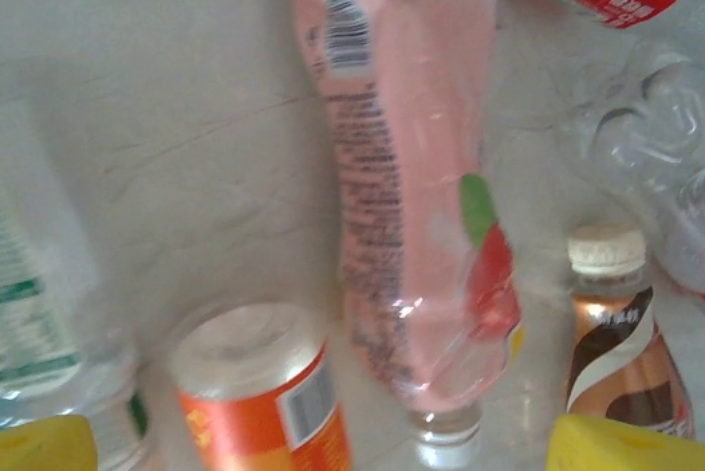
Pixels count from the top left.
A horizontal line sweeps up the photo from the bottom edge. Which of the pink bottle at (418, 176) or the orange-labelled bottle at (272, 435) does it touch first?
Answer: the orange-labelled bottle
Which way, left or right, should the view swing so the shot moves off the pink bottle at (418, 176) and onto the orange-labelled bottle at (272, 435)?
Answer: left
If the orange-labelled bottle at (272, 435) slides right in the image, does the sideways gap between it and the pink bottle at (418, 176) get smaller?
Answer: yes
